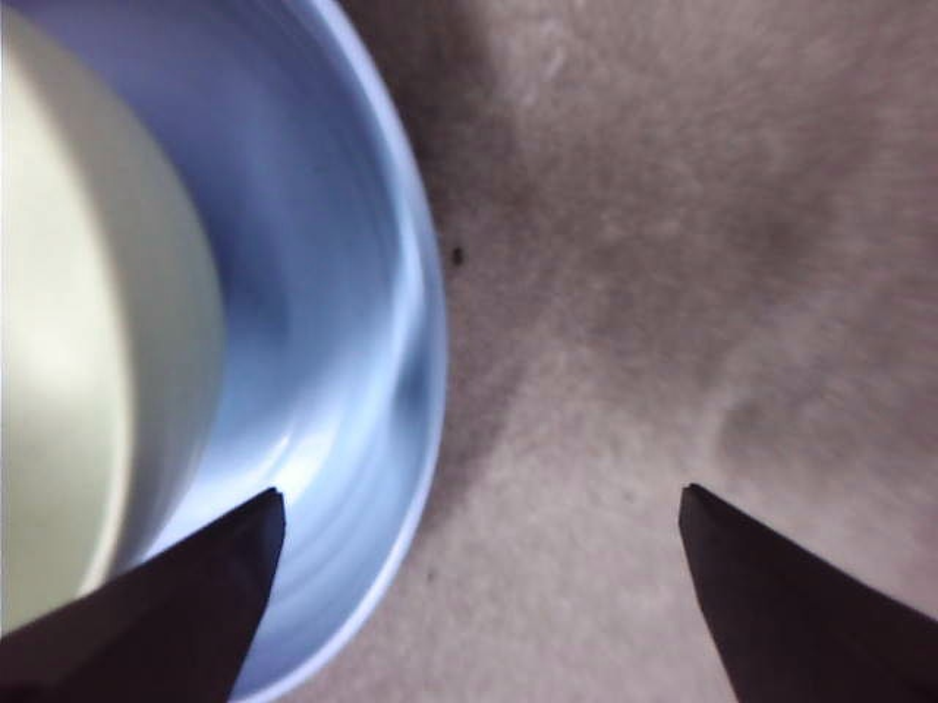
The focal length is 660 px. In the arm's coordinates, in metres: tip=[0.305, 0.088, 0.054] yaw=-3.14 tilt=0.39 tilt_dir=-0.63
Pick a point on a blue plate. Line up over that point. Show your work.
Blue plate: at (261, 95)
Where the gripper would land: (524, 461)
Error right in the image ~ -0.060 m
Error up in the image ~ 0.081 m
Image right, in the arm's axes = (cos(yaw), sin(yaw)) = (cos(-3.14), sin(-3.14)) = (-1.000, -0.002)
Image up, in the arm's axes = (-sin(yaw), cos(yaw)) = (0.002, -1.000)
Move = error right * image right + error up * image up = -0.060 * (-1.000, -0.002) + 0.081 * (0.002, -1.000) = (0.060, -0.081) m
New position = tip + move = (0.305, 0.088) + (0.060, -0.081) = (0.365, 0.007) m
Distance to move = sqrt(0.060**2 + (-0.081)**2) = 0.101 m
Lined up before moving (within 0.02 m)? 0.101 >= 0.02, so no
